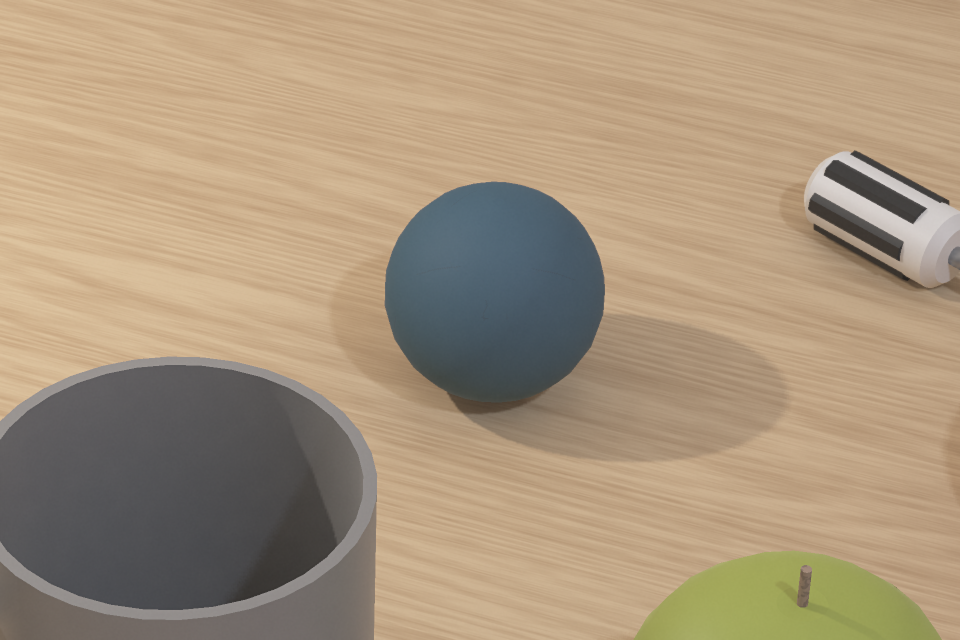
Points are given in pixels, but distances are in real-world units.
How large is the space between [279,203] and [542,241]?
126 millimetres

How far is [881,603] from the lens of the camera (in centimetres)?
79.8

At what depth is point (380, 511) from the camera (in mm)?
925

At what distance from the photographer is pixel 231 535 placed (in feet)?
2.74

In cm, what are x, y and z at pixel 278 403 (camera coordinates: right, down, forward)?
(-4.5, 1.9, 80.5)

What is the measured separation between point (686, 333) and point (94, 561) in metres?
0.22

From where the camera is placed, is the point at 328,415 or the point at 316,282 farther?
the point at 316,282

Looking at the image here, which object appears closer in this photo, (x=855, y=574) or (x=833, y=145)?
(x=855, y=574)

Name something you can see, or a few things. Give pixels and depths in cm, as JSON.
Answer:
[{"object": "screwdriver", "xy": [885, 218], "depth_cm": 100.0}]

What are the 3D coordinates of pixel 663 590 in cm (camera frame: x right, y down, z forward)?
(4.6, 6.8, 90.4)

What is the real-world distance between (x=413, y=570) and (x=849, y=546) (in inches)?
4.39

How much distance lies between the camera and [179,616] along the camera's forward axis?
2.427ft

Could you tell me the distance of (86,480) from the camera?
2.681ft

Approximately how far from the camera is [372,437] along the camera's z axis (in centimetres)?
94.8

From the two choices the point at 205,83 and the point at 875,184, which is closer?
the point at 875,184

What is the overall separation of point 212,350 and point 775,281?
0.522 feet

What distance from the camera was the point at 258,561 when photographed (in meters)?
0.84

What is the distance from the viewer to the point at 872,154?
3.474 feet
